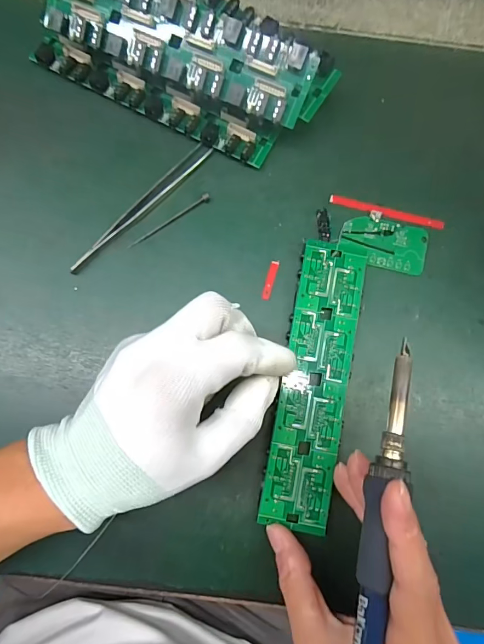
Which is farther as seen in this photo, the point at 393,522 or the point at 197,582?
the point at 197,582

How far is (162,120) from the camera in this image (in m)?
0.285

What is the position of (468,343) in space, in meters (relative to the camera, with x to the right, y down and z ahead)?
(0.152, 0.015, 0.276)

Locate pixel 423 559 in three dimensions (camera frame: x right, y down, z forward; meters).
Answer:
(0.080, 0.104, 0.178)

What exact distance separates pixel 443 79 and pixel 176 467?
1.074 feet

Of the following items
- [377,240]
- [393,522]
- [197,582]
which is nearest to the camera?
[393,522]

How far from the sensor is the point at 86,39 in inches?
10.71

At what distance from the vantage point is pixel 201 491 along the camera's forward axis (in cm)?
25.4

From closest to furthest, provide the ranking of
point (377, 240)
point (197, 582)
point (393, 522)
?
point (393, 522), point (197, 582), point (377, 240)

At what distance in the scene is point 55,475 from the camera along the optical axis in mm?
196

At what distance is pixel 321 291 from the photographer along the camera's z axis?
0.888 ft

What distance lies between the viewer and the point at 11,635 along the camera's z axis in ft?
1.098

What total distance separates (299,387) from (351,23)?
0.274 meters

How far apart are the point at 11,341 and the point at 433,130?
329 millimetres

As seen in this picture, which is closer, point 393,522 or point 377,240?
point 393,522

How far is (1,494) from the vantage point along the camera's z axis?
19.7 centimetres

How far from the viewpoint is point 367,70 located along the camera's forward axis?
307 mm

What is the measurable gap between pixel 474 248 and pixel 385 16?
0.188 m

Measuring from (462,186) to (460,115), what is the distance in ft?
0.181

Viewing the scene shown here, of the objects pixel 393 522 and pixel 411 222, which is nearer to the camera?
pixel 393 522

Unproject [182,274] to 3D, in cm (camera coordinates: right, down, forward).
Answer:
(-4.0, -3.3, 27.8)

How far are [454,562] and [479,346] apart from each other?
0.139 m

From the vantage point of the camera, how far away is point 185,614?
0.379 metres
